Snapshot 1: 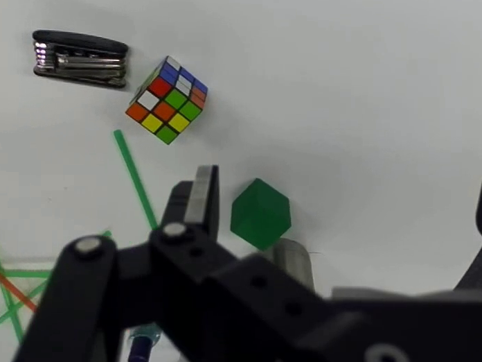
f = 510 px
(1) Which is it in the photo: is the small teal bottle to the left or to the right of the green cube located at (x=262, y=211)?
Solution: Left.
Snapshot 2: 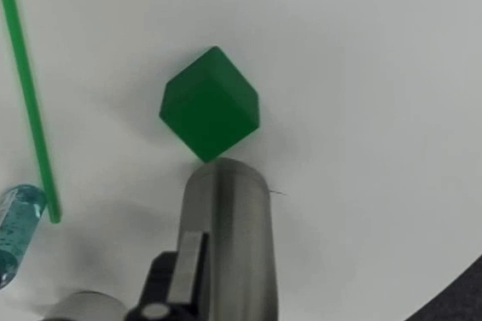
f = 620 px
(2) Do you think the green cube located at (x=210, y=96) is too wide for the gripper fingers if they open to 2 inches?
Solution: Yes.
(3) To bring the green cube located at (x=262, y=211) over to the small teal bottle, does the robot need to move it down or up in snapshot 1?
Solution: Down.
